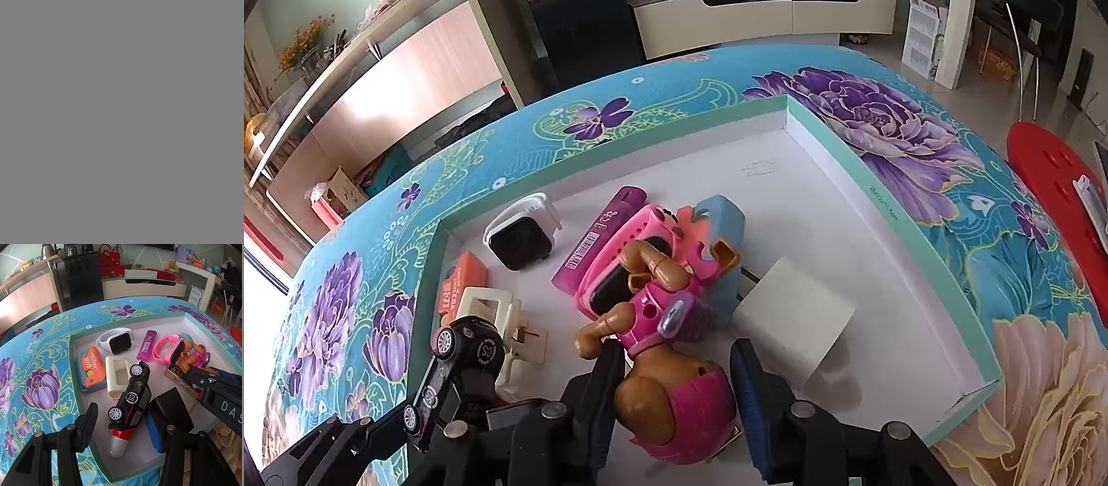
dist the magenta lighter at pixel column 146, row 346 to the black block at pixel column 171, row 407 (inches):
5
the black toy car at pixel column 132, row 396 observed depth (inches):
4
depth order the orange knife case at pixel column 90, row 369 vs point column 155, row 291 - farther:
point column 155, row 291
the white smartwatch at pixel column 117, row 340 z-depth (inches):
7
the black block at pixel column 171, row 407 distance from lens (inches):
4
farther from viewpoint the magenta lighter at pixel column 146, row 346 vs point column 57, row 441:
magenta lighter at pixel column 146, row 346
